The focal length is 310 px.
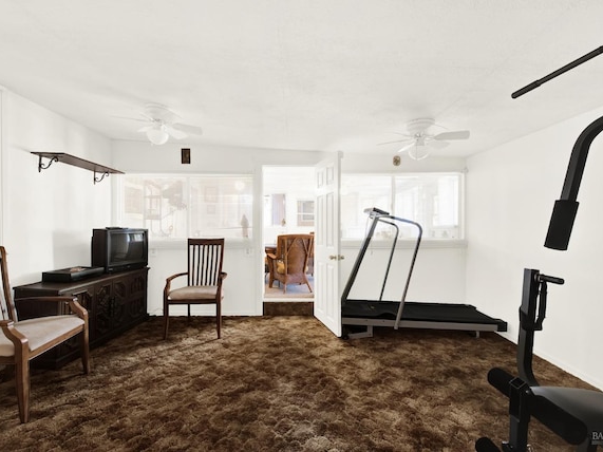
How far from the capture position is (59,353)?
267 cm

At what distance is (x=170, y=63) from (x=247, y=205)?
2466 mm

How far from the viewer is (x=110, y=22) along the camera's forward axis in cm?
170

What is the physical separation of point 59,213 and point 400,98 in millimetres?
3615

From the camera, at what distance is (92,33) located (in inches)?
71.3

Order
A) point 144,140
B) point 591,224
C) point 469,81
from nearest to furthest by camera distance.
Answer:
point 469,81 < point 591,224 < point 144,140

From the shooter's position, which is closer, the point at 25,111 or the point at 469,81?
the point at 469,81

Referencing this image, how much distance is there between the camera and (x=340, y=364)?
9.50 ft

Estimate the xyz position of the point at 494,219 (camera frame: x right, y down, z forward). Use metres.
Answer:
(2.40, -0.09, 3.96)

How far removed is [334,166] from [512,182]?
203 centimetres

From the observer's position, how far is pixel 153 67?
2183 mm

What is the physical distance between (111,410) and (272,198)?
23.0 feet

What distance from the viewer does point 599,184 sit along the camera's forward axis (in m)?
2.68

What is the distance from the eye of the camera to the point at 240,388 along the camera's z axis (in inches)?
96.2

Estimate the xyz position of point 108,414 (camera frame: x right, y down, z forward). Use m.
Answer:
(-1.31, 1.27, 2.06)

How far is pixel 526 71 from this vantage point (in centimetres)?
211

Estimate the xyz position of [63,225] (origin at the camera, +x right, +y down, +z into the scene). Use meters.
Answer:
(-2.61, -0.01, 3.34)

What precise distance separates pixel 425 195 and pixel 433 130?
1.48 meters

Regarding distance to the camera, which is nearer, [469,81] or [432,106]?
[469,81]

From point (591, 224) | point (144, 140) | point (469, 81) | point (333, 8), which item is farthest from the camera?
point (144, 140)

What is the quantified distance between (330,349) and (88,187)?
345cm

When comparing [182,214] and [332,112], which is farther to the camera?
[182,214]

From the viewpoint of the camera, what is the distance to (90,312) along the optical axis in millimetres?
3039
